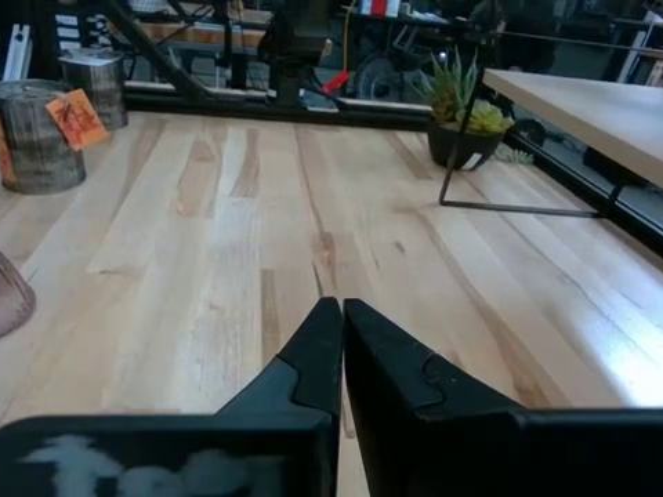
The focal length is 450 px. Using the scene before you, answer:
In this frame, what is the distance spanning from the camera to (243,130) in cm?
64.8

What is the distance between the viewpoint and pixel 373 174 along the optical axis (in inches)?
22.17

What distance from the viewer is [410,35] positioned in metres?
4.060

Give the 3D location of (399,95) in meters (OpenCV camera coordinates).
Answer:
(0.559, -1.257, 3.711)

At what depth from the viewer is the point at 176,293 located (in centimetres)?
32.1

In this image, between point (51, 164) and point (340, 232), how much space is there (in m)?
0.282

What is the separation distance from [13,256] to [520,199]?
1.737 ft

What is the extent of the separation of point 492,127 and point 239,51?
128.2cm

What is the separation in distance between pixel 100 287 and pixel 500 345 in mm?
288

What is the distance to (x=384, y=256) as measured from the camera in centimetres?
40.3

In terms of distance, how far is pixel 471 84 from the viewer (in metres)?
0.597

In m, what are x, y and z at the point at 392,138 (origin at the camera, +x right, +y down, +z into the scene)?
(0.095, -0.171, 0.702)

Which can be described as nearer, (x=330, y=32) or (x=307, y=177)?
(x=307, y=177)

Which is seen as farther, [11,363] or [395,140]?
[395,140]

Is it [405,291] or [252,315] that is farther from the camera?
[405,291]

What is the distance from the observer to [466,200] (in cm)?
53.2

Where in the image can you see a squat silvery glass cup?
(31, 134)

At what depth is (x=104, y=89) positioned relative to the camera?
0.550 meters
